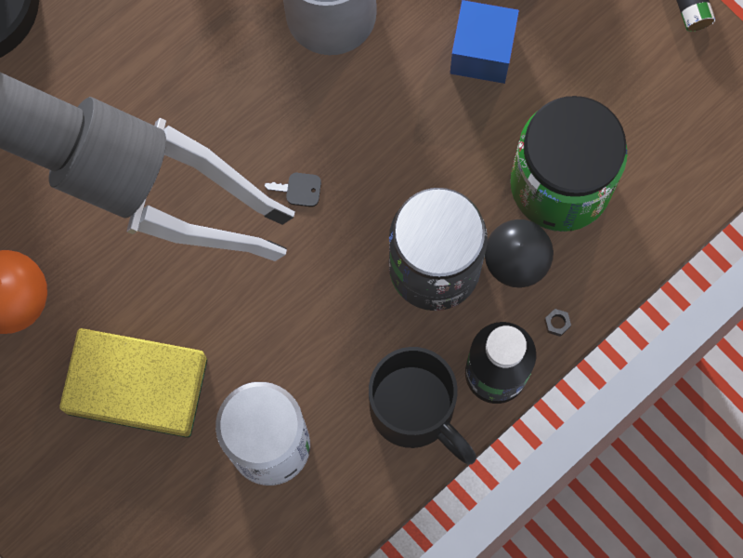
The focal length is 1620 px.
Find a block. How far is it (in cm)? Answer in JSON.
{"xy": [483, 41], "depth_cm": 136.0}
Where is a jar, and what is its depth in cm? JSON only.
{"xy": [436, 248], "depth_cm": 124.7}
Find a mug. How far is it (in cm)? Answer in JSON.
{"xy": [416, 401], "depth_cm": 133.5}
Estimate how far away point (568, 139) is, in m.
1.273
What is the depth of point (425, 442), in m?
1.309
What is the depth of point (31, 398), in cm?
134.3
